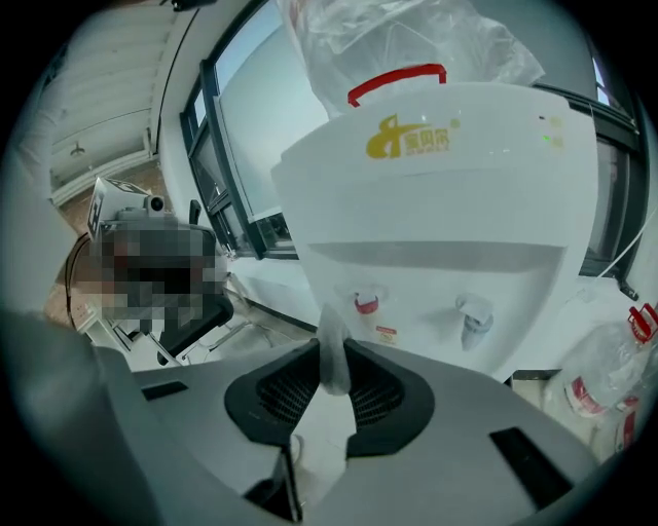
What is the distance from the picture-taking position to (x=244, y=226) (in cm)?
130.2

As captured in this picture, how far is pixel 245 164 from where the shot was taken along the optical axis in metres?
1.049

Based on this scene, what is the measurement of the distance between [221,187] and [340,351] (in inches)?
75.25

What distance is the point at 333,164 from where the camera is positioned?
0.111 meters

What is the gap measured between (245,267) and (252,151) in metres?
1.002

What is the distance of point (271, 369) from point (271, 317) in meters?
1.285

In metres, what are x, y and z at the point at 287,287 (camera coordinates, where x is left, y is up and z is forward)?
(0.262, -0.139, 0.892)

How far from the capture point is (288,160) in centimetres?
13.1

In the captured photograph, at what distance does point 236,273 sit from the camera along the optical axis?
128.3 cm

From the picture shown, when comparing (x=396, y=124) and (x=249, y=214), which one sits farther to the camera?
(x=249, y=214)

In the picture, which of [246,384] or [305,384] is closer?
[246,384]

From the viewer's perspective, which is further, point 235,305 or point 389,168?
point 235,305

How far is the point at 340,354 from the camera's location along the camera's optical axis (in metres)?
0.094

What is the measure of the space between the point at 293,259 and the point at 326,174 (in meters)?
1.134

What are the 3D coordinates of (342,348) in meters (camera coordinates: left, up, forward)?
(-0.007, -0.056, 0.095)

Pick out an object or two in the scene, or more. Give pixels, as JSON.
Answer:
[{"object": "white plastic water dispenser", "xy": [442, 204]}]

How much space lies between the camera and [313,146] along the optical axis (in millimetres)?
111

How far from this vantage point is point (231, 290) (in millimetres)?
1386
